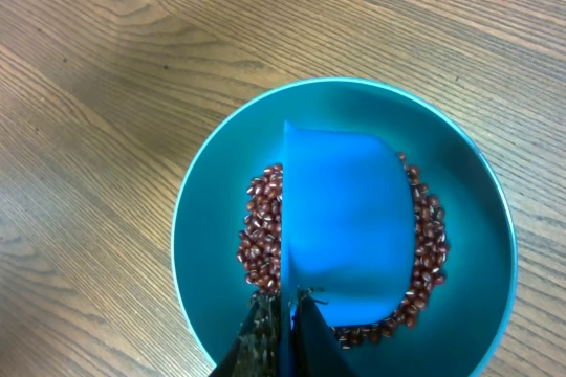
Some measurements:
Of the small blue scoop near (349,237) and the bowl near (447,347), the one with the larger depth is the bowl.
